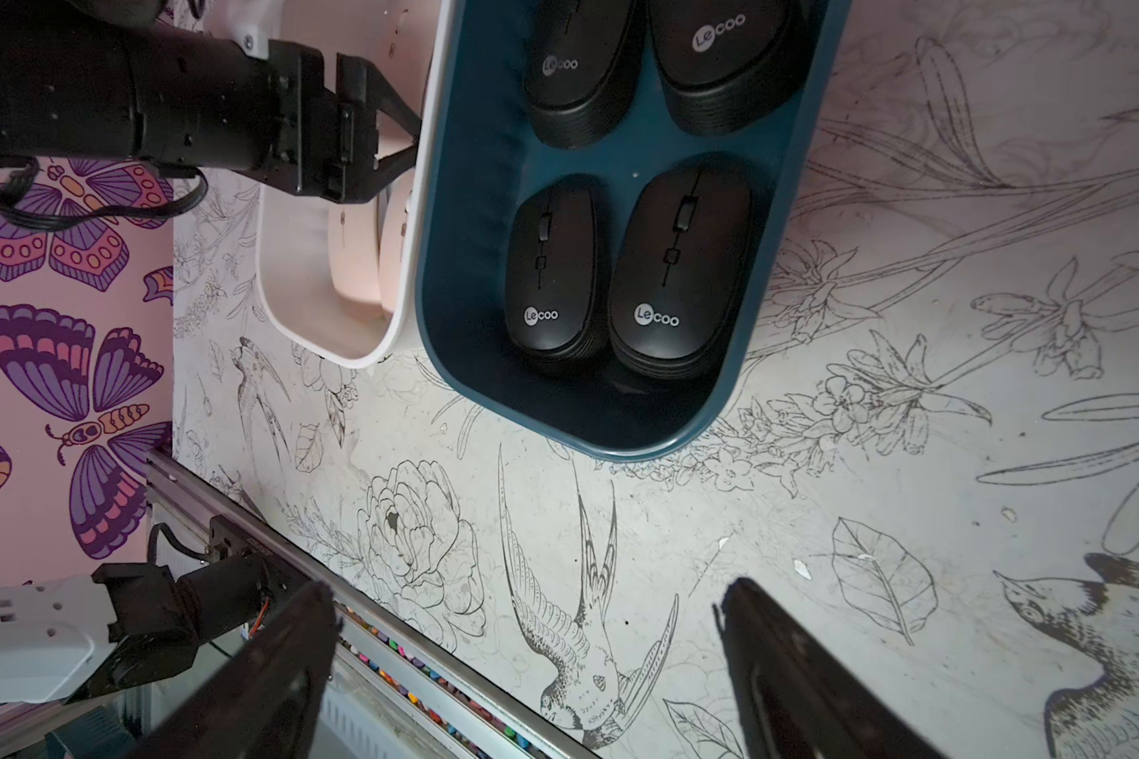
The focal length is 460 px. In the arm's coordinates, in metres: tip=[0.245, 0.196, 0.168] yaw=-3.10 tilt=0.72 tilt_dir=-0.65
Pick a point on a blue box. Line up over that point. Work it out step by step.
Blue box: pixel (613, 433)
Where the gripper would land: (711, 452)
Offset right in the picture ≈ -0.028 m
Offset up in the picture ≈ 0.013 m
Picture right, in the arm's axes = (cos(yaw), sin(yaw)) = (cos(-3.10), sin(-3.10)) = (-0.999, -0.042)
Picture up, in the arm's axes = (-sin(yaw), cos(yaw)) = (0.042, -0.999)
Move = offset right · picture right + offset up · picture up = -0.028 · (-0.999, -0.042) + 0.013 · (0.042, -0.999) = (0.029, -0.012) m
New position = tip + move = (0.245, 0.196) + (0.029, -0.012) = (0.274, 0.184) m
Length of the move = √(0.029² + (-0.012)²) = 0.031 m
Lined up before the move (within 0.02 m)? 0.031 ≥ 0.02, so no
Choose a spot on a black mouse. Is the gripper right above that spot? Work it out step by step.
Black mouse: pixel (590, 19)
Where the gripper would land: (711, 452)
Offset right in the picture ≈ -0.052 m
Offset up in the picture ≈ 0.197 m
Picture right, in the arm's axes = (cos(yaw), sin(yaw)) = (cos(-3.10), sin(-3.10)) = (-0.999, -0.042)
Picture up, in the arm's axes = (-sin(yaw), cos(yaw)) = (0.042, -0.999)
Move = offset right · picture right + offset up · picture up = -0.052 · (-0.999, -0.042) + 0.197 · (0.042, -0.999) = (0.060, -0.195) m
New position = tip + move = (0.245, 0.196) + (0.060, -0.195) = (0.305, 0.001) m
Length of the move = √(0.060² + (-0.195)²) = 0.204 m
Lined up (within 0.02 m)? 0.204 ≥ 0.02, so no
